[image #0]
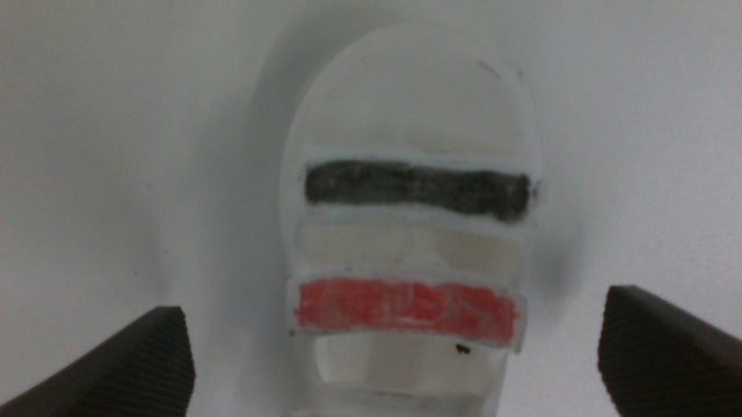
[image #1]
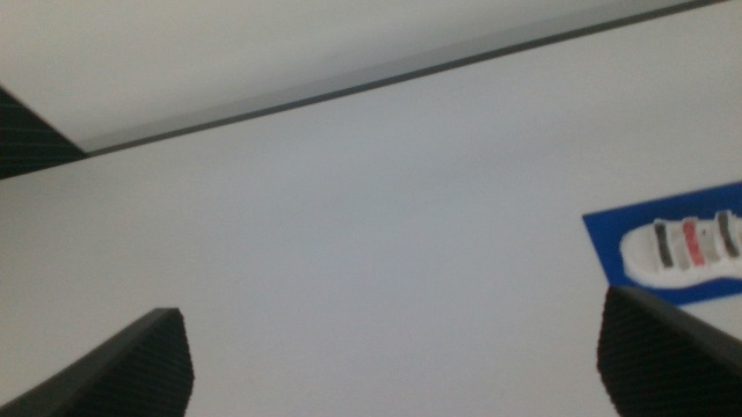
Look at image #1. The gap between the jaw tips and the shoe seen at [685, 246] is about 429 mm.
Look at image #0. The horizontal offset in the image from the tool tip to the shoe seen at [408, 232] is 2 mm right.
